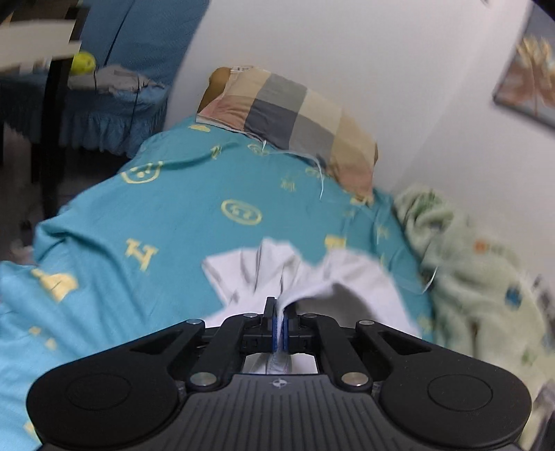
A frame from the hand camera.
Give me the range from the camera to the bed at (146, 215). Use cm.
32.6 centimeters
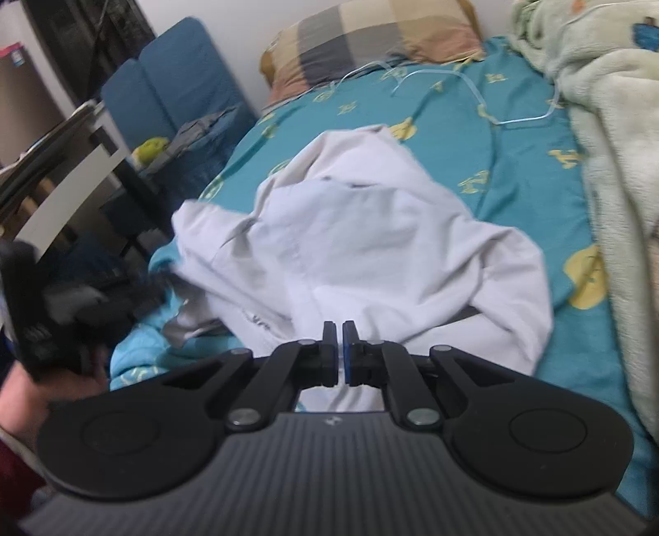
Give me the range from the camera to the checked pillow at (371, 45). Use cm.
77.0 centimeters
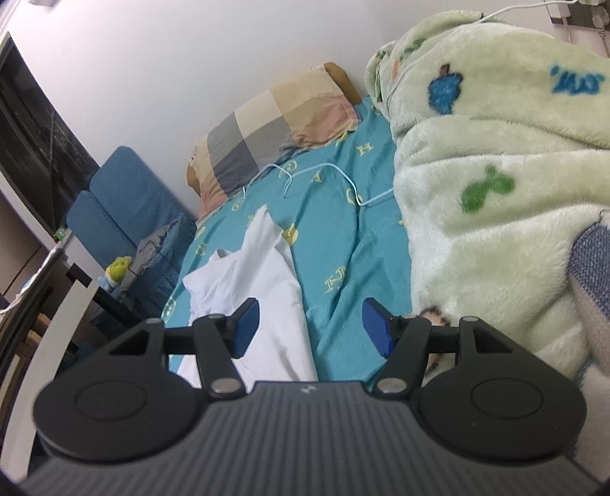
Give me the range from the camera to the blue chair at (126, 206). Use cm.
130.1 centimeters
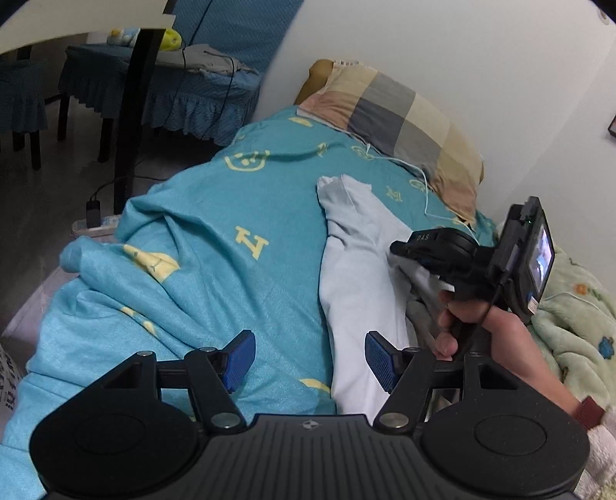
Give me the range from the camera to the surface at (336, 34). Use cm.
87.2 centimeters
